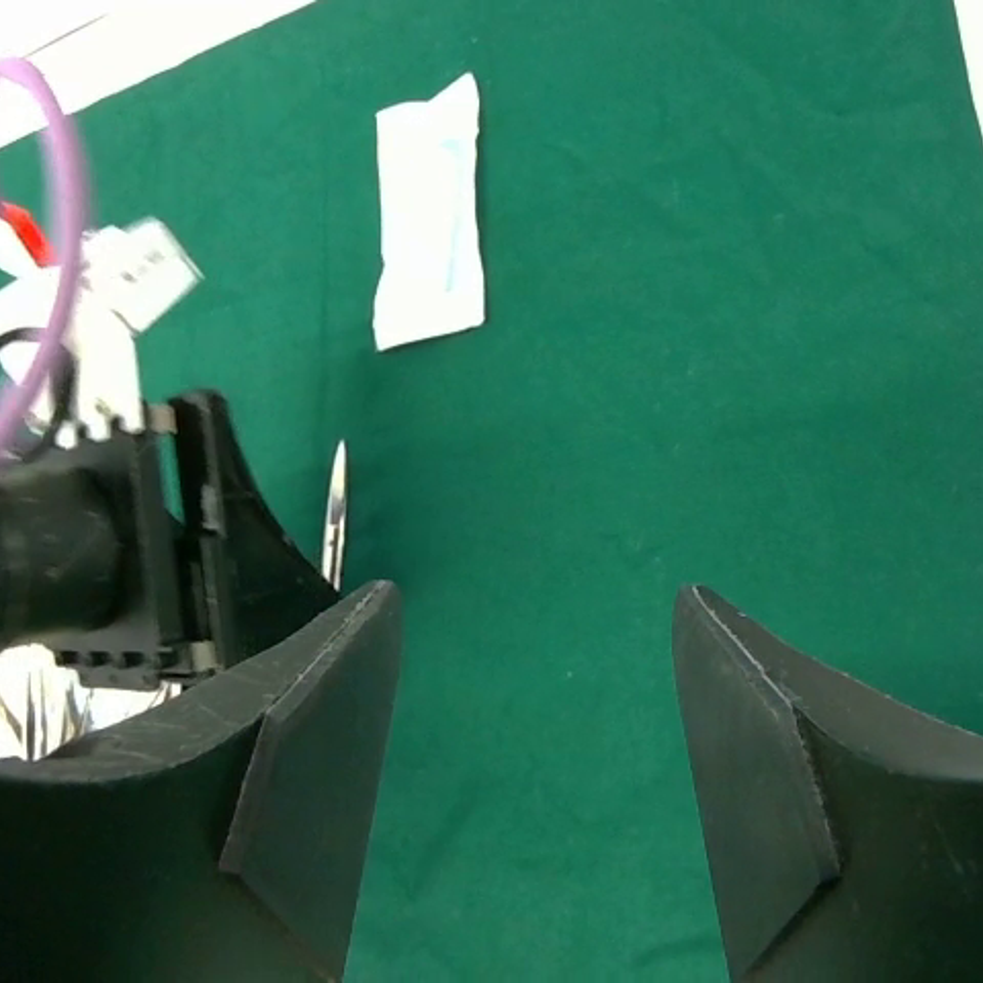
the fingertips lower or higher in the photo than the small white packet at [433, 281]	lower
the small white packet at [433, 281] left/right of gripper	left
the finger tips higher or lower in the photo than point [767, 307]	lower
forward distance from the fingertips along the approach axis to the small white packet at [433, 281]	23.4 cm
